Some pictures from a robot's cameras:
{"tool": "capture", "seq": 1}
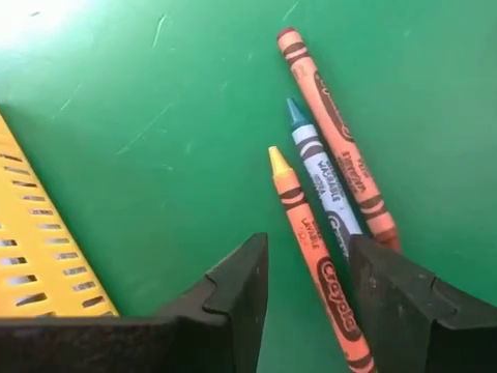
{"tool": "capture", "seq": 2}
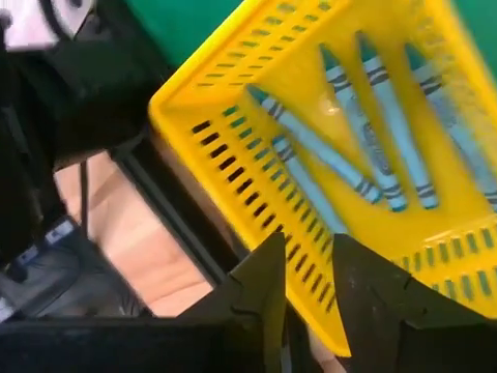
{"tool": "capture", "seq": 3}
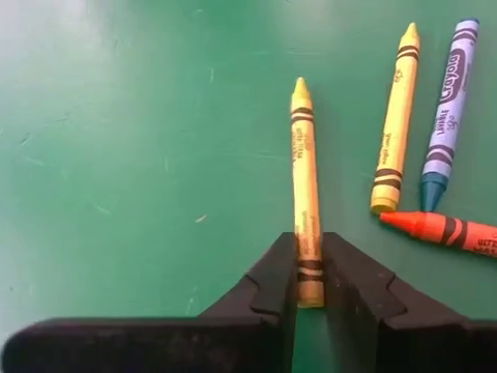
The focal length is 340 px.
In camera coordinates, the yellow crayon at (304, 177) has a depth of 11.6cm.
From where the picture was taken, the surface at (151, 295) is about 11.4cm away.
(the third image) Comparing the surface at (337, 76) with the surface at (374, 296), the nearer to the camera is the surface at (374, 296).
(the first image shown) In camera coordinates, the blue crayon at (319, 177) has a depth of 11.3cm.
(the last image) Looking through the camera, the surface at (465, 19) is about 12.9cm away.
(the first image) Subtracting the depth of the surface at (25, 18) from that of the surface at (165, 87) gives -2.3cm.
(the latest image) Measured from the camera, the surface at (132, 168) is 14.2cm away.
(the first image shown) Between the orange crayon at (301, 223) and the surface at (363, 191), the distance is 2.4cm.
